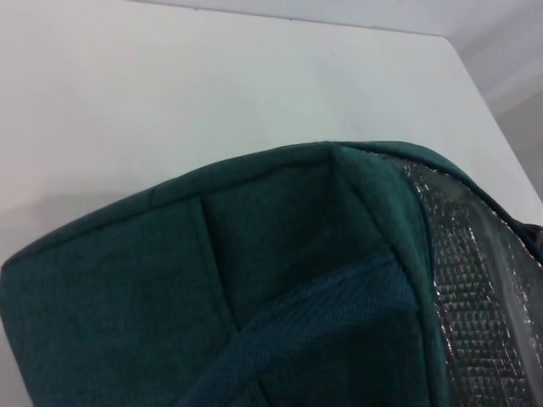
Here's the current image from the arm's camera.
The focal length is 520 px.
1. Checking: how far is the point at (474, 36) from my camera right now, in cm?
86.1
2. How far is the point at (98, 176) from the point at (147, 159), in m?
0.043
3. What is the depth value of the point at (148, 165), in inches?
15.2
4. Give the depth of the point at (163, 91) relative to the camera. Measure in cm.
42.5
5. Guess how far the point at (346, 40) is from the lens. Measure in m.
0.632
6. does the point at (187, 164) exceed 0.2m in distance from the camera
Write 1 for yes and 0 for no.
1
